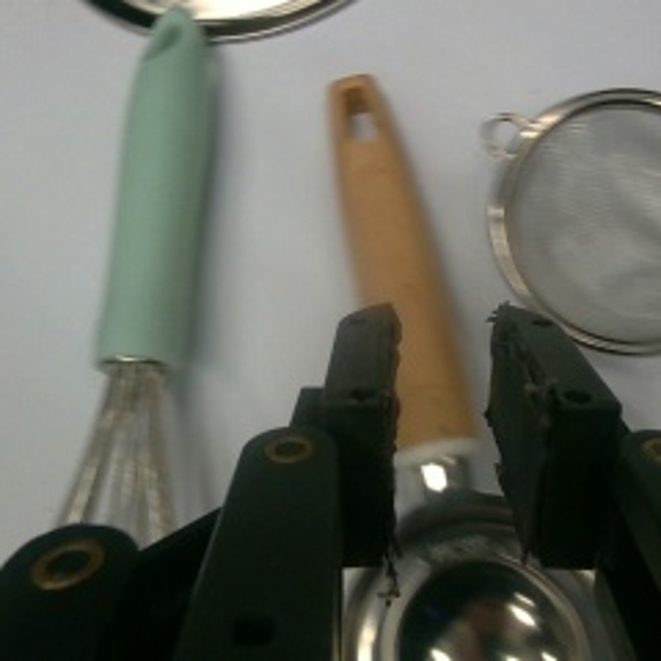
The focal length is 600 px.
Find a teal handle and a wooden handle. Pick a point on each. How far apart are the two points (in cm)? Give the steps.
Teal handle: pixel (163, 174), depth ≈ 17.1 cm
Wooden handle: pixel (395, 257), depth ≈ 15.9 cm
Difference in the image plane ≈ 7.1 cm
Depth difference = 17.1 - 15.9 = 1.2 cm
Distance = √(difference in the image plane² + depth difference²) = √(7.1² + 1.2²) = 7.2 cm
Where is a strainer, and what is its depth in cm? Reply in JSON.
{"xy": [632, 213], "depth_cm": 18.0}
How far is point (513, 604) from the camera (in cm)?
13.9
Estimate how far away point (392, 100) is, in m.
0.197
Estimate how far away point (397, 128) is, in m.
0.194
